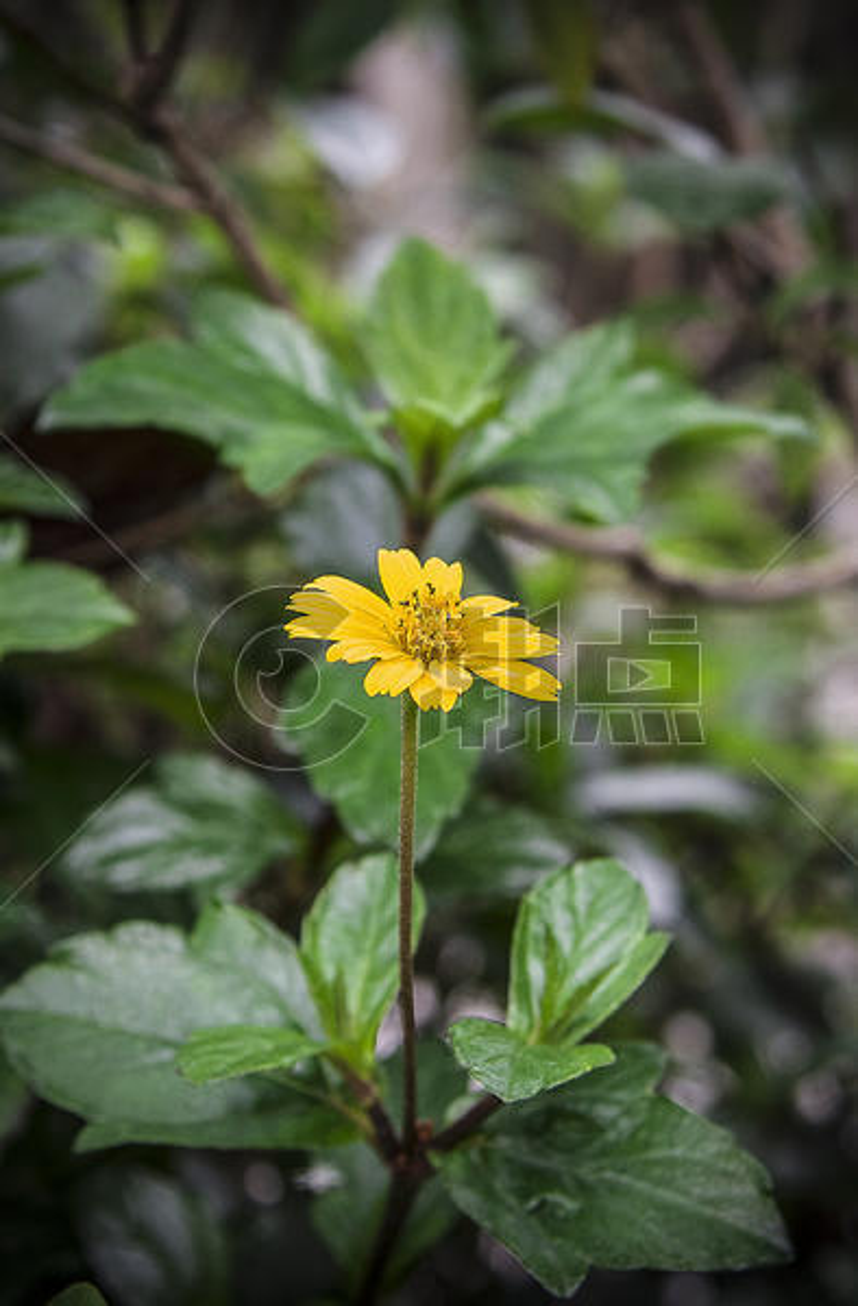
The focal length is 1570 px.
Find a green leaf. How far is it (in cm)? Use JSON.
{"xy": [597, 427], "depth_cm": 19.6}
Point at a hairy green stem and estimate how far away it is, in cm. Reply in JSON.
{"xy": [408, 921], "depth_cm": 14.1}
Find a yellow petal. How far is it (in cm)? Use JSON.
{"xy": [506, 638], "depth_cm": 14.3}
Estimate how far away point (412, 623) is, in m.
0.146
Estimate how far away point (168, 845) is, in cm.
19.4
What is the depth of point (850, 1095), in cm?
27.6
